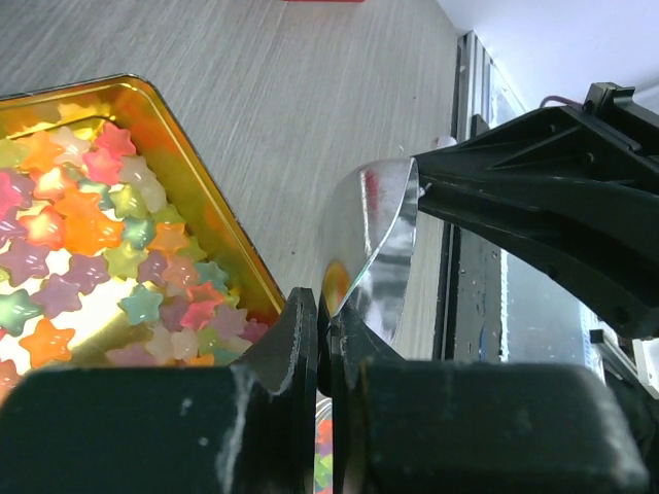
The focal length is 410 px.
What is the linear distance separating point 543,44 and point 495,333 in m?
0.56

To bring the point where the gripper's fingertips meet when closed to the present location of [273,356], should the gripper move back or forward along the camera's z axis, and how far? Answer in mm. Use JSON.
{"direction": "back", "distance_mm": 65}

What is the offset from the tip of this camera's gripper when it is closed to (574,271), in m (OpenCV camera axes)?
(0.110, -0.009, 0.026)

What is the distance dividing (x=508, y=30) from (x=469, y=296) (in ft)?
1.76

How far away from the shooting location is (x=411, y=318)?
40.7cm

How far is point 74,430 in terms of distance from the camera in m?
0.03

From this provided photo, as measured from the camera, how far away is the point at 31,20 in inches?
8.67

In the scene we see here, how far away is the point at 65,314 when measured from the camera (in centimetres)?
19.5

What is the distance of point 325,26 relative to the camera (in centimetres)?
41.6

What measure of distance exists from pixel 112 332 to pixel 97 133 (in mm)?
110

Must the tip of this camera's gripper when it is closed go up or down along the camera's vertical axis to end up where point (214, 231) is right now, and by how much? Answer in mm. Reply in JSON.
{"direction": "up", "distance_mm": 29}

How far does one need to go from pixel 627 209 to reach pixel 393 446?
0.536 feet

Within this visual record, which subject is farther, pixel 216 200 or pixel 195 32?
pixel 195 32

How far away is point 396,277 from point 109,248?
16.1cm

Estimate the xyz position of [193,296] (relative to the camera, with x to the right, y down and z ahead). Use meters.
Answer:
(-0.079, 0.027, 0.232)

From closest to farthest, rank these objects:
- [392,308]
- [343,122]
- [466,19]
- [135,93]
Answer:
[392,308]
[135,93]
[343,122]
[466,19]

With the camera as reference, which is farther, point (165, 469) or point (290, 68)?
point (290, 68)

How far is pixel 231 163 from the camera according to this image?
0.29m

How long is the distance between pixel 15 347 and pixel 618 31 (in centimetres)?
91.9

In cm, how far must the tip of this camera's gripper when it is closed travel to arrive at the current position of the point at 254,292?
10.0

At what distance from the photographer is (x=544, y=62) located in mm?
771

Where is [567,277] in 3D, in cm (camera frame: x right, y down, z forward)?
(10.6, 1.3, 17.9)

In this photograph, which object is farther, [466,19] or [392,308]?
[466,19]

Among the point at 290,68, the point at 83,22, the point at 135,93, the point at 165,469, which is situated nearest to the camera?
the point at 165,469

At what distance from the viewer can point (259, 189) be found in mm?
307

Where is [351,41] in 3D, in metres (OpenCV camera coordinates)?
(0.023, -0.229, 0.443)

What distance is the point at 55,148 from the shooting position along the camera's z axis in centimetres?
20.4
